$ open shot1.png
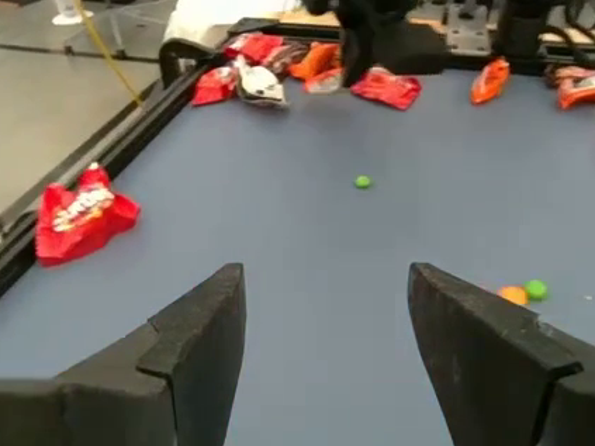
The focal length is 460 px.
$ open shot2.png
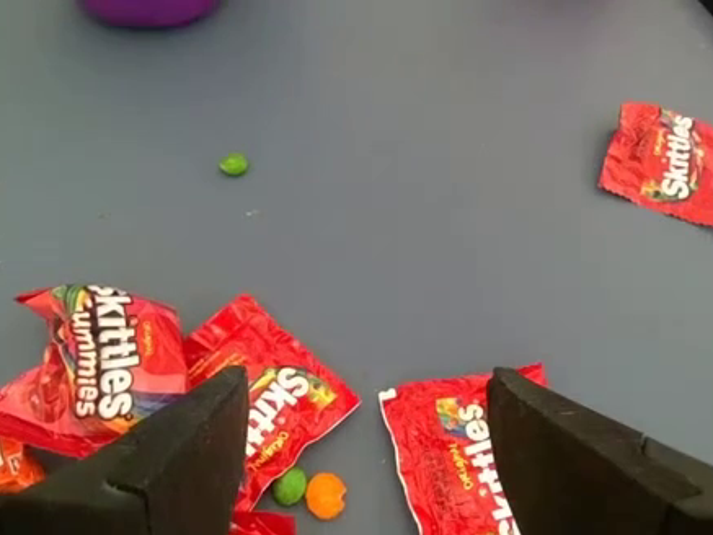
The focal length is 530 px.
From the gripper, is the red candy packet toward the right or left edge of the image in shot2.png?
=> right
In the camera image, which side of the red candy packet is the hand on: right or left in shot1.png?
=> right
